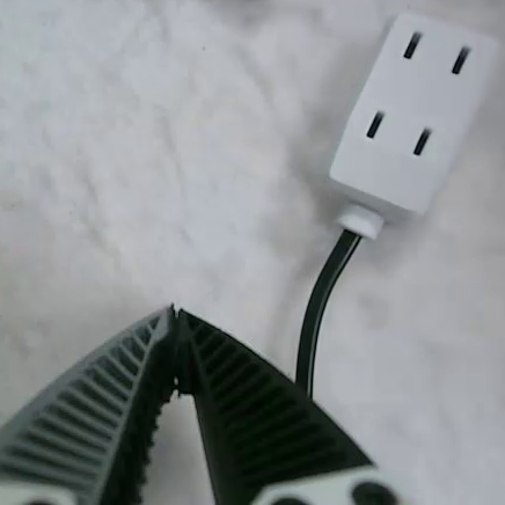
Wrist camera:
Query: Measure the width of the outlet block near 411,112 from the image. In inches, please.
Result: 1 inch.
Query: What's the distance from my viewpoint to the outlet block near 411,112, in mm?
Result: 121 millimeters.
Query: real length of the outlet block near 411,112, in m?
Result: 0.04 meters.
